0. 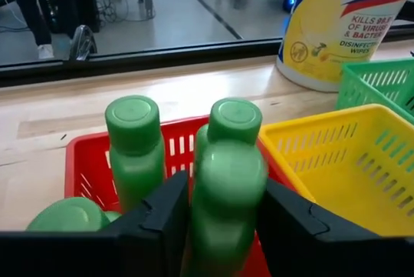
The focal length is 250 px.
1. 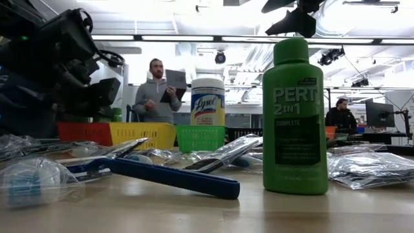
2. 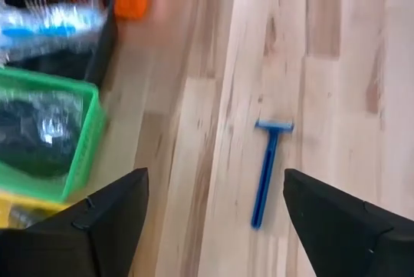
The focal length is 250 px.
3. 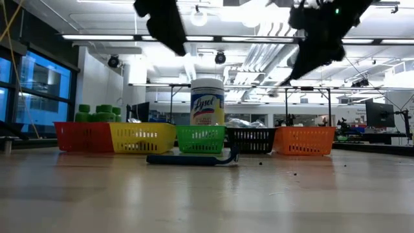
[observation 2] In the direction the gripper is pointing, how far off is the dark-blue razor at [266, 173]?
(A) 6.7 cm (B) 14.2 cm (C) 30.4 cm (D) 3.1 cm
B
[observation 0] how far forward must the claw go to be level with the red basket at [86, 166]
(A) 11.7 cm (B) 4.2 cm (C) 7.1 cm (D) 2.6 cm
B
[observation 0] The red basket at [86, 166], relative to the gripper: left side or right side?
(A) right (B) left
B
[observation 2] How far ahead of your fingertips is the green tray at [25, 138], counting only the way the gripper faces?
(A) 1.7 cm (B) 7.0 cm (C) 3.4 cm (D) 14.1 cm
D
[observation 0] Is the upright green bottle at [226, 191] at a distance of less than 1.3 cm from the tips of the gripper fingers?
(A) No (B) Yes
A
